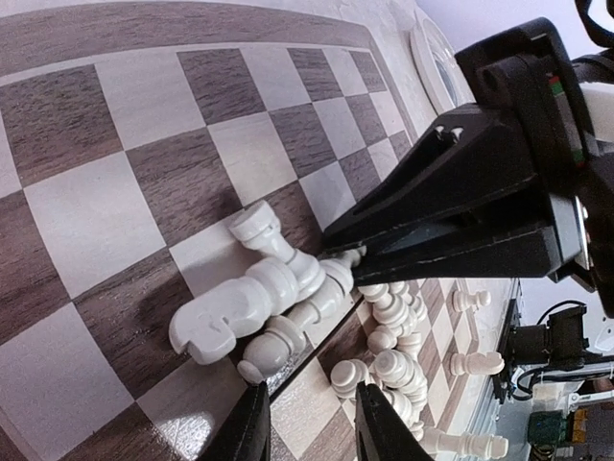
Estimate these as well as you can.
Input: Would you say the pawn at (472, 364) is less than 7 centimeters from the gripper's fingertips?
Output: No
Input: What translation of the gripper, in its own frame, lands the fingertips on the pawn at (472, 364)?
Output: 11.3 centimeters to the right, then 8.5 centimeters down, then 8.0 centimeters forward
